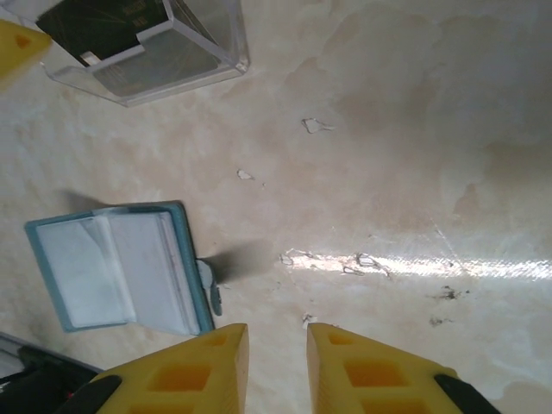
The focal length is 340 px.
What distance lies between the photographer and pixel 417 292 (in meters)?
0.164

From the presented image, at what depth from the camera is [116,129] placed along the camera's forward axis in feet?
0.792

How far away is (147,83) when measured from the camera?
0.661ft

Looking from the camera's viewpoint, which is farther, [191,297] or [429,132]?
[191,297]

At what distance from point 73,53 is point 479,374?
0.269m

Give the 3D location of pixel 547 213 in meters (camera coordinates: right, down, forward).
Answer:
(0.103, 0.001, 0.128)

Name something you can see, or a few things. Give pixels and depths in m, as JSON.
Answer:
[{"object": "pale panel", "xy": [82, 267], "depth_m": 0.282}]

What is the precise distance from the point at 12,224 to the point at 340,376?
449 millimetres

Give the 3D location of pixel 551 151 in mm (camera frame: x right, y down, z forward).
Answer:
(100, -22, 122)

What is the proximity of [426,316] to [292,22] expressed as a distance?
15.4 cm

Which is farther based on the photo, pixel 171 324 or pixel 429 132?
pixel 171 324

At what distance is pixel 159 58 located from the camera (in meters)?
0.167

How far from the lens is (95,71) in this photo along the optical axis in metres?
0.179

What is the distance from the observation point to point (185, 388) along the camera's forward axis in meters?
0.070

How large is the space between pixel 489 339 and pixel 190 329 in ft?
0.628

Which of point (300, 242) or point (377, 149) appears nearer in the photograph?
point (377, 149)

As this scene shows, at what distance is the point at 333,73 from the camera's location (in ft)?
0.502

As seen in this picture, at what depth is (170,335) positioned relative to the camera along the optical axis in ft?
0.935
